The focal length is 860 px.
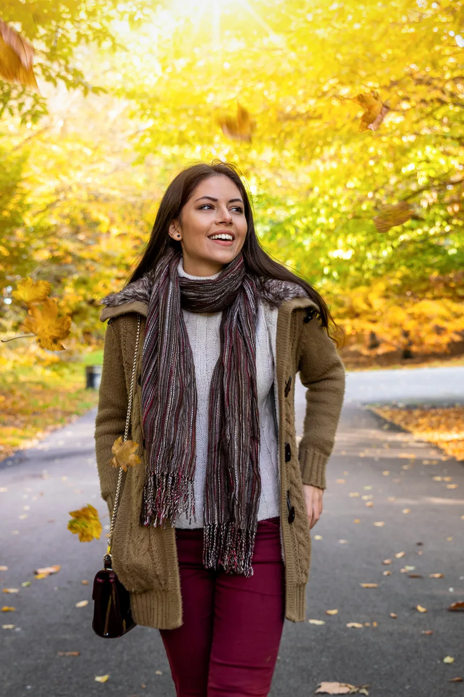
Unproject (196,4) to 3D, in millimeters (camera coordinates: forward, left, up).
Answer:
(8333, 346, 3332)

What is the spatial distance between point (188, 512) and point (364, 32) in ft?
16.8

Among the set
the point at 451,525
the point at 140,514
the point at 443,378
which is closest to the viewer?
the point at 140,514

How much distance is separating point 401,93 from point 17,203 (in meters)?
6.15

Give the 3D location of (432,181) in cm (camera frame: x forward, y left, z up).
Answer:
(936, -219, 182)

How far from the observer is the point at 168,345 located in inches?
97.8

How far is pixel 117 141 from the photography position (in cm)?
1853

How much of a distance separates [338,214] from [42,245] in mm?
7677

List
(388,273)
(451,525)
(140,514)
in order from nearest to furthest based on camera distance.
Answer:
(140,514)
(451,525)
(388,273)

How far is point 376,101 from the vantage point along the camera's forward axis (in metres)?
3.48

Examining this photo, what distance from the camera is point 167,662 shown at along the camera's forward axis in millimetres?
4476

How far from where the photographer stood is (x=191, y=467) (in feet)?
7.91

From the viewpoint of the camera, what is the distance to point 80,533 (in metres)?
2.91

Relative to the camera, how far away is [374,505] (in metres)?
8.49

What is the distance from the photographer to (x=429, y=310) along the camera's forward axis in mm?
22364

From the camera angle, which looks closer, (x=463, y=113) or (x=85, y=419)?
(x=463, y=113)

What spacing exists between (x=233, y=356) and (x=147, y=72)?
33.1ft

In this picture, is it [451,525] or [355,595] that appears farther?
[451,525]

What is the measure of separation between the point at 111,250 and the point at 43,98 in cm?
910

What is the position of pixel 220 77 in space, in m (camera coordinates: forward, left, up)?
(8.05, 0.10, 2.54)

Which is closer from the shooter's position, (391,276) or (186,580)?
(186,580)

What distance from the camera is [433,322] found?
94.1ft

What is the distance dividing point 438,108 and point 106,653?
18.2ft
